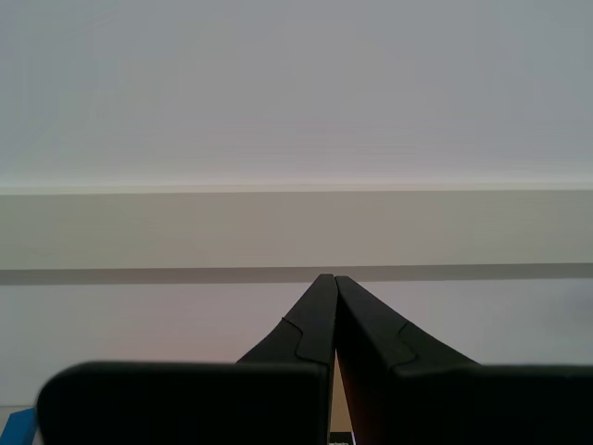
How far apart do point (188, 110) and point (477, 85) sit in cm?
12.3

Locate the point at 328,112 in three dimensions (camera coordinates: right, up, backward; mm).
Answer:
(14, 47, -157)

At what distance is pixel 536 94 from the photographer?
15.4 cm

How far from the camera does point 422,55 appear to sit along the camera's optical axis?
14.9 cm

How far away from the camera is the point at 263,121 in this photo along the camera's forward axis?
6.25 inches

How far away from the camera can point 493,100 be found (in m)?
0.155

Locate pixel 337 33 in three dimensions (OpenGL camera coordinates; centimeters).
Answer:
(1.7, 7.6, -14.6)

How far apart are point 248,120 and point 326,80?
3.7 centimetres

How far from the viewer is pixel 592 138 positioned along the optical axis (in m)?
0.160

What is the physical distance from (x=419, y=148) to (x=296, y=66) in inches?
2.52

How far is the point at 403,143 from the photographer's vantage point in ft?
0.531

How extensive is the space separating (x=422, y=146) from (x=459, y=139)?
0.016 meters

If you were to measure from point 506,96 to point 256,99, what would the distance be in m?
0.107

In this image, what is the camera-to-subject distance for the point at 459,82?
15.3cm

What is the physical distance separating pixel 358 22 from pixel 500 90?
67 mm

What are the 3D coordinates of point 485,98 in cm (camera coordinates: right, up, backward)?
(8.1, 5.3, -15.5)

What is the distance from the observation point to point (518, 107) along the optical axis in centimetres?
15.6

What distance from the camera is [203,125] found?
0.524 ft
